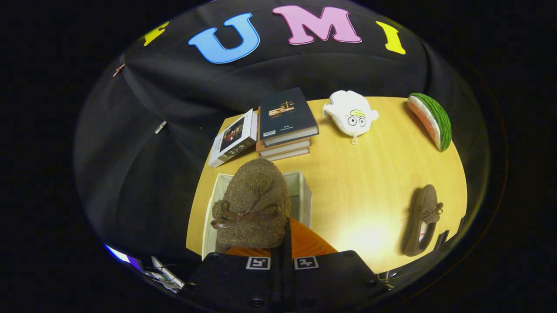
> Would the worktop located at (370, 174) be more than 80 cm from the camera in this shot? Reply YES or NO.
NO.
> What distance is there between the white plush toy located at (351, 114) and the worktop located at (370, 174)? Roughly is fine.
I'd say 21 cm.
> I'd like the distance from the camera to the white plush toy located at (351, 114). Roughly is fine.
It's about 38 cm away.
